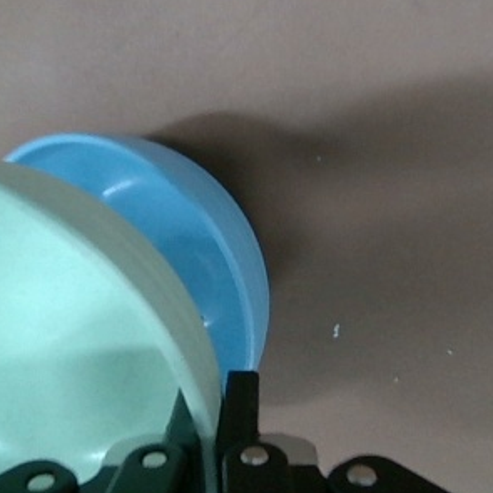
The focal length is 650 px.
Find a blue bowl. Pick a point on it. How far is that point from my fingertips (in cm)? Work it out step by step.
Where the fingertips would meet: at (220, 406), depth ≈ 16.4 cm
Blue bowl: at (86, 161), depth ≈ 25.7 cm
Ahead = object depth - fingertip depth = 25.7 - 16.4 = 9.3 cm
Right of the fingertips ≈ -6.0 cm
Down from the fingertips ≈ -6.4 cm
Distance = √(ahead² + right² + down²) = √(9.3² + (-6.0)² + (-6.4)²) = 12.8 cm
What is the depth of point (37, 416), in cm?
19.1
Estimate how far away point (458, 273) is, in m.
0.245
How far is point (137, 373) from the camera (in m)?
0.185
